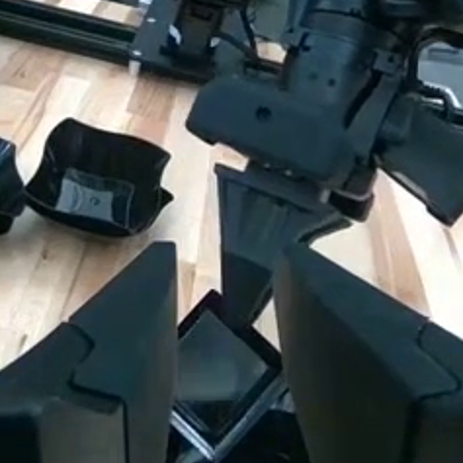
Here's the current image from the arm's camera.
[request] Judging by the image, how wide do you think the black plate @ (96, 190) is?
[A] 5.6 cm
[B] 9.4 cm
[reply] [B] 9.4 cm
